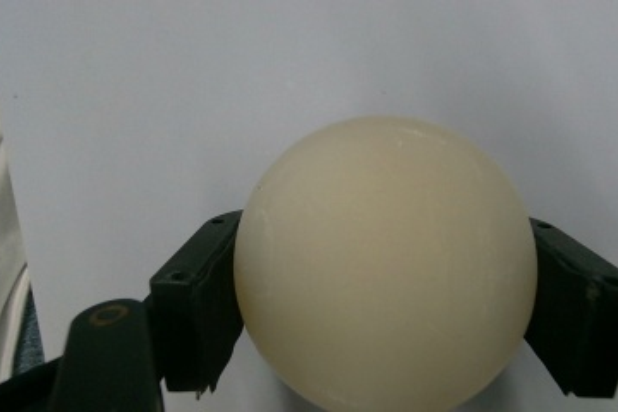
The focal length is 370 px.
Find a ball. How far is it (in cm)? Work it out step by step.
Position in the image: (385, 249)
Endpoints: (236, 264), (534, 264)
Size in the image = 534 - 236 = 298 px
Actual size ≈ 5.5 cm
Depth = focal length × actual size / size in the image = 370 × 5.5 / 298 = 6.8 cm
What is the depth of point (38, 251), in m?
0.113
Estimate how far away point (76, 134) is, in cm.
11.9
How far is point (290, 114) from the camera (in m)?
0.118
